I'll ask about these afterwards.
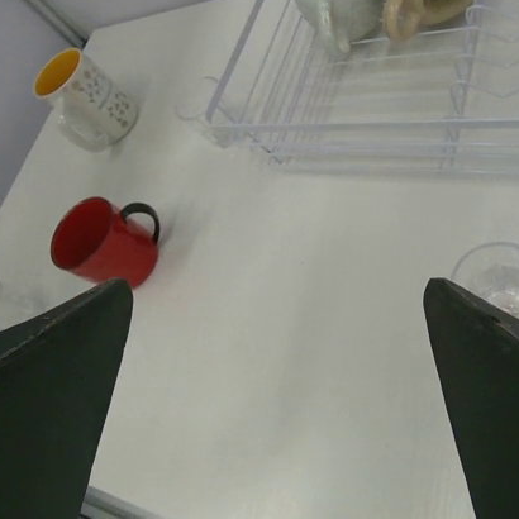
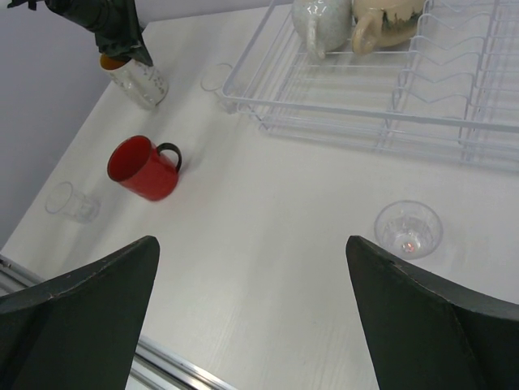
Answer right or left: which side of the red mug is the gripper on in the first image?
Right
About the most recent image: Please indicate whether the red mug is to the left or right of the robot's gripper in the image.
Left
